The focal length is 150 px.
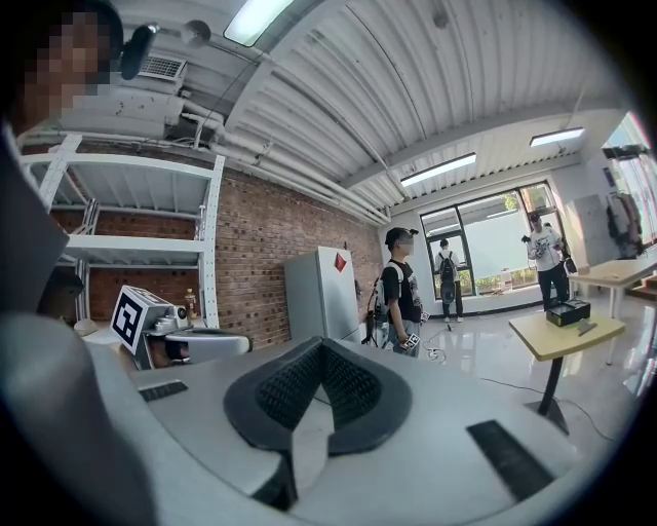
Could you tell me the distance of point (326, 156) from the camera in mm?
1871

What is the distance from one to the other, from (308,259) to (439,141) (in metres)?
2.188

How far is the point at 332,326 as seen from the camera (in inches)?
48.88

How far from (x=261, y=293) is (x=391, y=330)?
1229 mm

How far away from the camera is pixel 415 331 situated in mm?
1081

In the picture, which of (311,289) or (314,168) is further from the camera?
(314,168)

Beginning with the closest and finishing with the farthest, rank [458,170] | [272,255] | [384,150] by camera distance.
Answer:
[272,255] < [384,150] < [458,170]

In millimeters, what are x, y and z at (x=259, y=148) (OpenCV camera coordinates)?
(-627, -1055, 1180)

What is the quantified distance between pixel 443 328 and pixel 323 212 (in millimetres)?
2986

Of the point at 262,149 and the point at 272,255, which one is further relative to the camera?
the point at 272,255

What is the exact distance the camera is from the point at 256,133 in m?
1.296

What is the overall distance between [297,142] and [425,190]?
286.4cm

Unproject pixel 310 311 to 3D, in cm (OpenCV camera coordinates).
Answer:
(-14.5, 43.8, 132.5)

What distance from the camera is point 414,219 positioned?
3.397m

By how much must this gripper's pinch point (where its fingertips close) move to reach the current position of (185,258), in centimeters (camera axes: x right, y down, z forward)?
(-91.0, -7.8, 69.0)

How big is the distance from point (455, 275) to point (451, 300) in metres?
0.489

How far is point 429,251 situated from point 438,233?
1.549 ft

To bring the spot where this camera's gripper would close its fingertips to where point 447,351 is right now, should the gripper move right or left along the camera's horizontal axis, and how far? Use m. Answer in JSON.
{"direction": "right", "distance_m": 1.602}

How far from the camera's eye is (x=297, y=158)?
181.5cm

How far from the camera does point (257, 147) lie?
1.163m

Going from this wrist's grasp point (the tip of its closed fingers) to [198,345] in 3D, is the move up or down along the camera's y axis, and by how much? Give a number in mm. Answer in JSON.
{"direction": "down", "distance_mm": 46}

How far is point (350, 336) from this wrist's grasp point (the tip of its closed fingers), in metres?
1.468

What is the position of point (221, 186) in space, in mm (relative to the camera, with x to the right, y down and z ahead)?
(-1048, -751, 1272)

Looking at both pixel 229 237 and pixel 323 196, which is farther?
pixel 323 196

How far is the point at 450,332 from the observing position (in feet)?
6.841

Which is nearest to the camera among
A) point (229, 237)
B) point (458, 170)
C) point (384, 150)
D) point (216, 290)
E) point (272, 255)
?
point (216, 290)

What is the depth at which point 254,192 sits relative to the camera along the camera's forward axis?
60.86 inches
